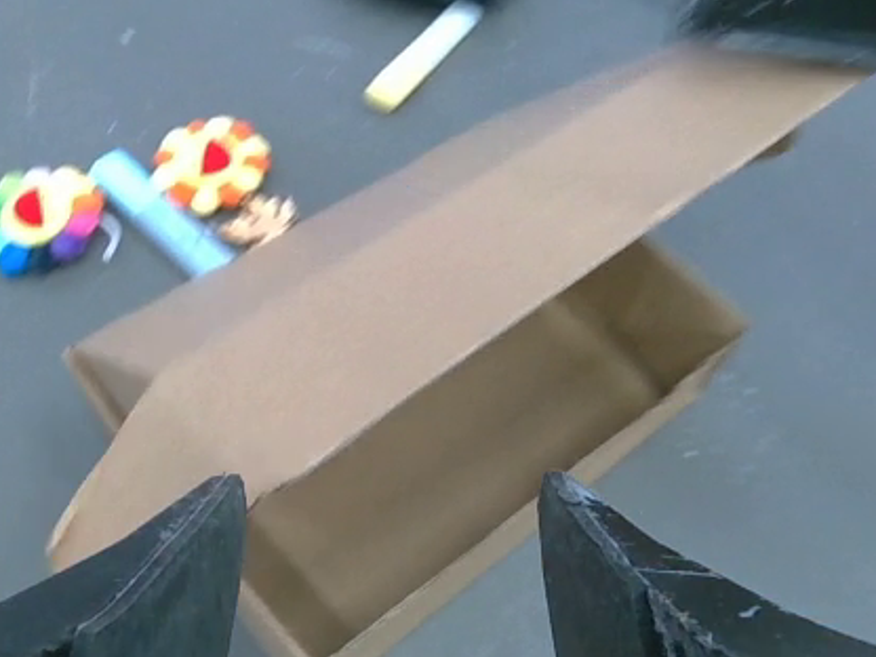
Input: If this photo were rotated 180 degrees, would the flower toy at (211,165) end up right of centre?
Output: Yes
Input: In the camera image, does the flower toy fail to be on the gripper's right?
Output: Yes
